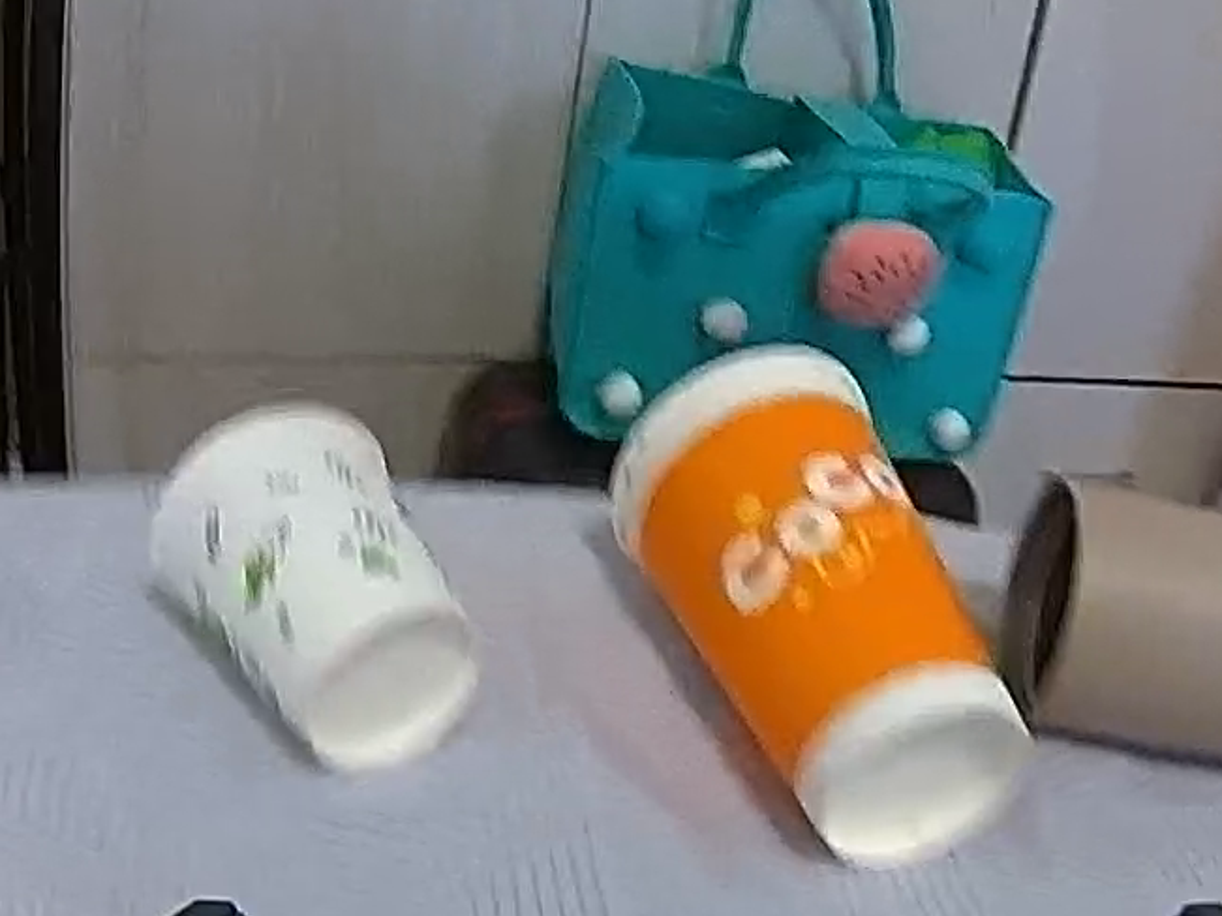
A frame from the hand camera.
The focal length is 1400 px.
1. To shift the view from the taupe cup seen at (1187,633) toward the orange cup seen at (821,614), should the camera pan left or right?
left
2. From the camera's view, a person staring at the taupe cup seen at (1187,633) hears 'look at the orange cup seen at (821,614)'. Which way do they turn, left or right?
left
